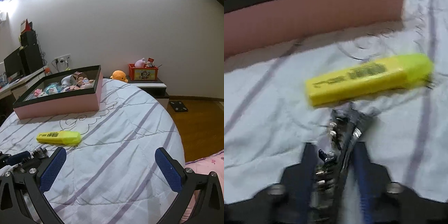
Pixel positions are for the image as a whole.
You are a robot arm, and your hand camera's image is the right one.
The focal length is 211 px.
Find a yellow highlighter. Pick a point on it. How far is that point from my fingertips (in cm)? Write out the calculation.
Where the fingertips would meet: pixel (331, 149), depth ≈ 13.1 cm
Yellow highlighter: pixel (368, 79), depth ≈ 15.0 cm
Forward = object depth − fingertip depth = 15.0 − 13.1 = 1.9 cm
Right of the fingertips ≈ 2.6 cm
Down from the fingertips ≈ -4.6 cm
Distance = √(forward² + right² + down²) = √(1.9² + 2.6² + (-4.6)²) = 5.6 cm
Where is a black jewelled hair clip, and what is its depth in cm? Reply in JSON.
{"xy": [340, 139], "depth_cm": 12.4}
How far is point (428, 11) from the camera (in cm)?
24.1
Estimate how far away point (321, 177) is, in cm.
10.9
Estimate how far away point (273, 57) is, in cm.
18.6
